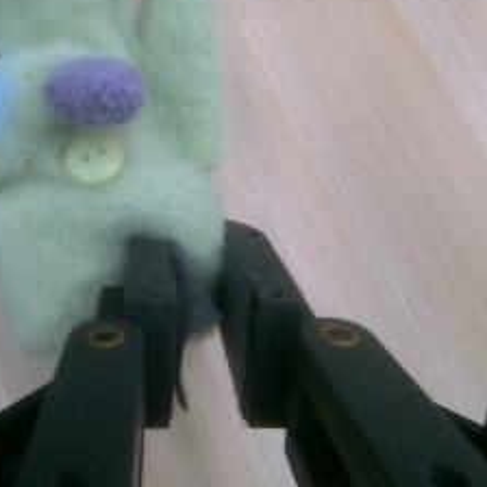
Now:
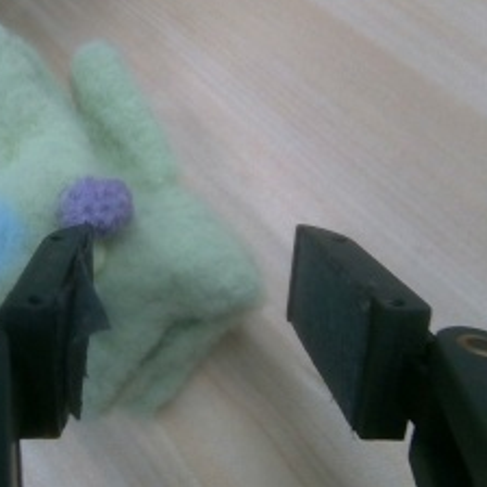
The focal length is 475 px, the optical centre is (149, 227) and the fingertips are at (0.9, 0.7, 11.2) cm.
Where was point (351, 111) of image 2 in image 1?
[393, 138]
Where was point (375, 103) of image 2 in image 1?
[418, 138]
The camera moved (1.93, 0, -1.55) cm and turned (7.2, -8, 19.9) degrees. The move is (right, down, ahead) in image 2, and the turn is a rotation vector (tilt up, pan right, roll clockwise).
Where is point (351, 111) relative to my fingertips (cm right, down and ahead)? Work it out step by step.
Match in image 1: (393, 138)
Lens distortion: small
With the camera's turn undone = (393, 138) rotated by (-7.2, 8, -19.9) degrees = (436, 100)
Shift in x = 436 - 351 = 85 px
Pixels from centre = 436 - 149 = 287 px
Depth = (focal length × move right - pixels from centre × move ahead) / shift = (475 × 1.93 - 287 × (-1.55)) / 85 = (916.75 - (-444.85)) / 85 = 1361.6 / 85 = 16.0 cm
Right of the camera = (x - centre x) × depth / focal length = (351 - 149) × 16.0 / 475 = 6.8 cm
Down from the camera = (y - centre y) × depth / focal length = (111 - 227) × 16.0 / 475 = -3.9 cm
Offset = (right, down, depth) - fingertips = (6.8, -3.9, 16.0) - (0.9, 0.7, 11.2) = (5.9, -4.6, 4.8) cm
If I closed now, would that point be between the fingertips? no
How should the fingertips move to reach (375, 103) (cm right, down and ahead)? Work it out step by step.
Match in image 1: (418, 138)
Lens distortion: small
With the camera's turn undone = (418, 138) rotated by (-7.2, 8, -19.9) degrees = (462, 90)
Shift in x = 462 - 375 = 87 px
Pixels from centre = 462 - 149 = 313 px
Depth = (focal length × move right - pixels from centre × move ahead) / shift = (475 × 1.93 - 313 × (-1.55)) / 87 = (916.75 - (-485.15)) / 87 = 1401.9 / 87 = 16.1 cm
Right of the camera = (x - centre x) × depth / focal length = (375 - 149) × 16.1 / 475 = 7.7 cm
Down from the camera = (y - centre y) × depth / focal length = (103 - 227) × 16.1 / 475 = -4.2 cm
Offset = (right, down, depth) - fingertips = (7.7, -4.2, 16.1) - (0.9, 0.7, 11.2) = (6.8, -4.9, 4.9) cm
If I closed now, would that point be between the fingertips? no
